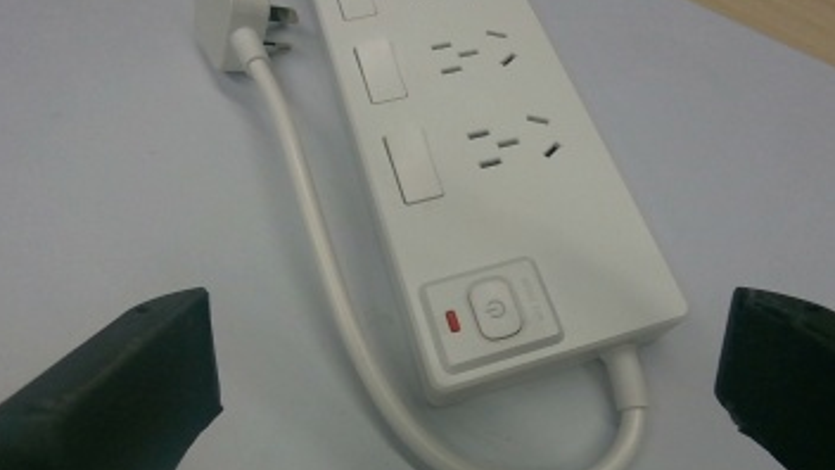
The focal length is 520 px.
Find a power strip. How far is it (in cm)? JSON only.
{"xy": [530, 269], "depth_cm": 16.1}
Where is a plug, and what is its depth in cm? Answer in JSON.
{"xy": [262, 17], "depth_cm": 20.4}
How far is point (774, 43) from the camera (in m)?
0.24
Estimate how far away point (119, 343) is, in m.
0.07
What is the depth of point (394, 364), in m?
0.17
